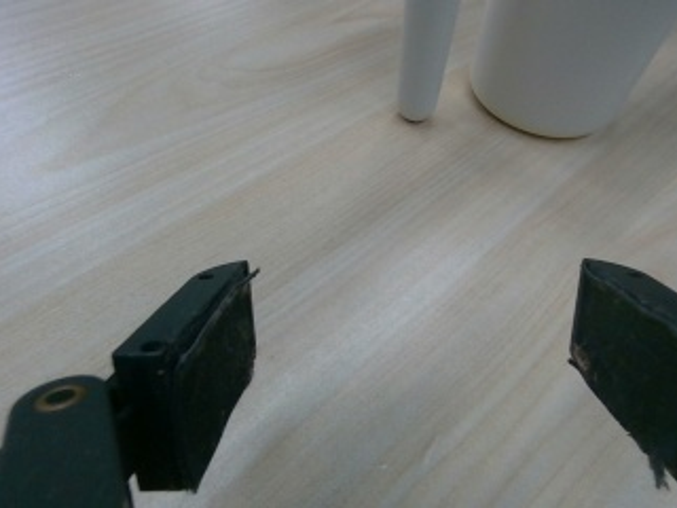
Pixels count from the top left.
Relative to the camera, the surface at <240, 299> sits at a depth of 0.092 metres.
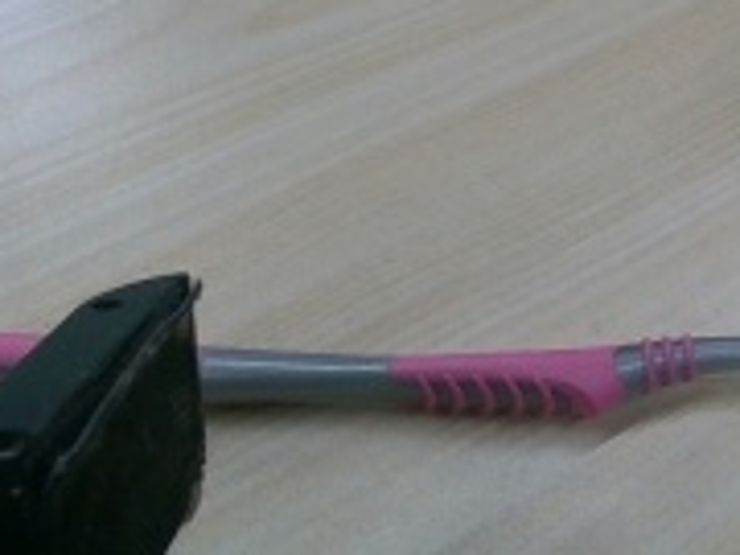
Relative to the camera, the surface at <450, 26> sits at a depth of 0.214 metres.
